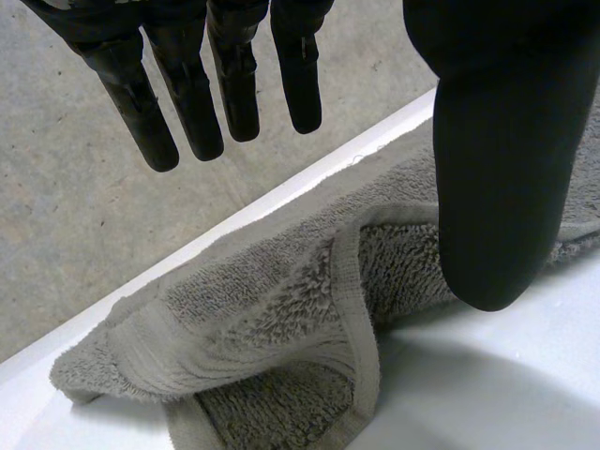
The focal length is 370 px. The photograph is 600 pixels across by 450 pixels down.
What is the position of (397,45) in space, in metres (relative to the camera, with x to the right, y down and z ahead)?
(0.214, -0.408, 0.815)

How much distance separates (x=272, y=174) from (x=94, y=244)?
32.1cm

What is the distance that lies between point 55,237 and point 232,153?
1.006 feet

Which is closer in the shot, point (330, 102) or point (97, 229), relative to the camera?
point (97, 229)

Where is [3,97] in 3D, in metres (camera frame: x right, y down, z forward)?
(-0.416, -0.184, 0.511)

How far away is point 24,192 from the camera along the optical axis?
526 mm

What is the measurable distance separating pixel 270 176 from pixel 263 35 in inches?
10.26

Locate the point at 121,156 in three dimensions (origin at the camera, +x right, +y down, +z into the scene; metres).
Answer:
(-0.284, -0.114, 0.580)

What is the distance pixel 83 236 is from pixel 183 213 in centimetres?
15.3

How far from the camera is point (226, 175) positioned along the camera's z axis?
0.656 meters

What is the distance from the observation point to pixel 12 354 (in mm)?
527

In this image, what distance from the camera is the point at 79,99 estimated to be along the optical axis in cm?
55.1

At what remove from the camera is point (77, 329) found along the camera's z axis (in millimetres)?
480

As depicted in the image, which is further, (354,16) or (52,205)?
(354,16)

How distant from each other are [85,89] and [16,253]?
0.263 metres

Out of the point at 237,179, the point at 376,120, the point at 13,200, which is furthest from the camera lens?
the point at 376,120

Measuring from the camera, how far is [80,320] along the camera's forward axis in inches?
20.49

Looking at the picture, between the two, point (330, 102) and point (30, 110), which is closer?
point (30, 110)

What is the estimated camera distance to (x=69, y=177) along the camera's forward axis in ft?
1.803

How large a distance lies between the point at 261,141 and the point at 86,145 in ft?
0.934

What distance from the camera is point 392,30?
2.646 feet

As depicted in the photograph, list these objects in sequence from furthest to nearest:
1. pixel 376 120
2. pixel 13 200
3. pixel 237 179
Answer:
pixel 376 120
pixel 237 179
pixel 13 200

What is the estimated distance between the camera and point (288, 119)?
70.5cm
